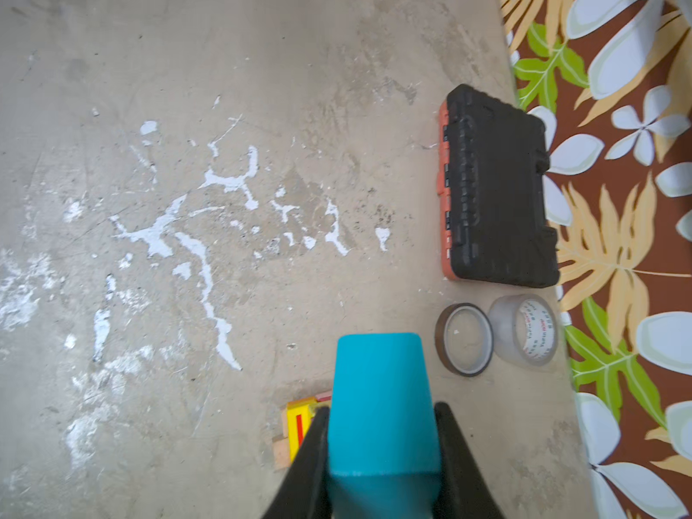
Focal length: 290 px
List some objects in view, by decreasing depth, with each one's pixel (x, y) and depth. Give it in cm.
- clear tape roll: [524, 326], 47.0 cm
- black orange tool case: [494, 158], 41.9 cm
- brown tape roll: [481, 363], 40.2 cm

